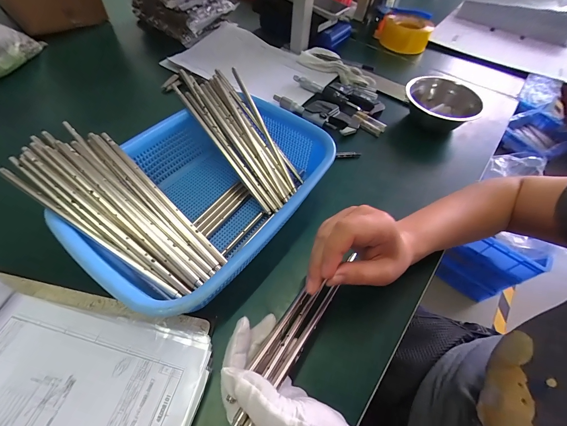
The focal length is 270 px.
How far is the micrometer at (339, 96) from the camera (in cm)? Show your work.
Endpoints: (294, 81), (385, 106)
True size ≈ 18.5 cm
Size in the image = sqrt((385 - 294)^2 + (106 - 81)^2) = 94 px
Depth = focal length * true size / size in the image = 270 * 18.5 / 94 = 53.1 cm
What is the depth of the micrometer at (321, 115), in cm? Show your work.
Endpoints: (273, 95), (358, 128)
True size ≈ 16.4 cm
Size in the image = sqrt((358 - 273)^2 + (128 - 95)^2) = 91 px
Depth = focal length * true size / size in the image = 270 * 16.4 / 91 = 48.7 cm
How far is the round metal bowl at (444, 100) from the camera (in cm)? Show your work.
Endpoints: (409, 102), (482, 102)
True size ≈ 13.2 cm
Size in the image = 482 - 409 = 73 px
Depth = focal length * true size / size in the image = 270 * 13.2 / 73 = 48.8 cm
